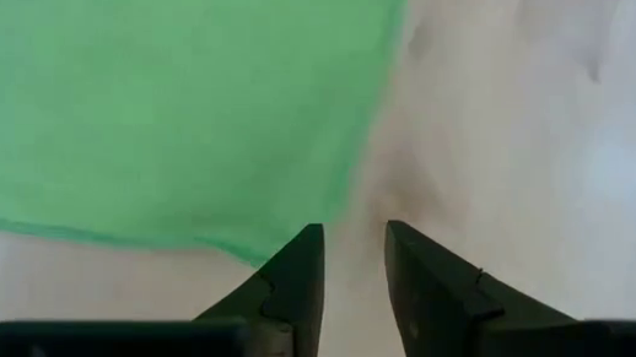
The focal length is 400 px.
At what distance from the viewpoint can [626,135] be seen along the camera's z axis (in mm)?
193

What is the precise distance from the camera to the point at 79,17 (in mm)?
151

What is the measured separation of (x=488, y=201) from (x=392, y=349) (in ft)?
0.257

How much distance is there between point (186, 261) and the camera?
0.517ft

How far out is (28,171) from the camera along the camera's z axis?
0.487ft

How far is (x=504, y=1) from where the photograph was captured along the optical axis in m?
0.187

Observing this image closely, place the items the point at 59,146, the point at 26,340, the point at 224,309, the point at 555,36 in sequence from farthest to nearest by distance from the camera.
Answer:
1. the point at 555,36
2. the point at 59,146
3. the point at 224,309
4. the point at 26,340

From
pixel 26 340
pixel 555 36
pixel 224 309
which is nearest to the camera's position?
pixel 26 340

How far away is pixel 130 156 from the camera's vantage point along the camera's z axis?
0.152 metres

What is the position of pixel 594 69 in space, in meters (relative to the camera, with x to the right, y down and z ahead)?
(0.134, -0.053, 0.192)

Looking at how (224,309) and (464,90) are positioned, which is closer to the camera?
(224,309)

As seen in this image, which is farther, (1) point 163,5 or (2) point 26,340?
(1) point 163,5

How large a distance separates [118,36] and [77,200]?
0.216ft

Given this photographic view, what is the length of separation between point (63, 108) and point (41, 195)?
0.034 m

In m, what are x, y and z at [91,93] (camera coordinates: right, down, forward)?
(-0.088, -0.033, 0.151)

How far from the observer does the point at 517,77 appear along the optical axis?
18.7 cm

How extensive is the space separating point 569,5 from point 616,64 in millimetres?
37

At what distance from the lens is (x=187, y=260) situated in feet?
0.517

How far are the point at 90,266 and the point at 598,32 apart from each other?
25.3 centimetres

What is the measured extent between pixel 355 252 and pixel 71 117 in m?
0.124

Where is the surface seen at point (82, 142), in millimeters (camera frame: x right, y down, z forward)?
(-91, -14, 151)

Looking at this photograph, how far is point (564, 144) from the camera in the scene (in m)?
0.189

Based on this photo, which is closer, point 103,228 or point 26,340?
point 26,340
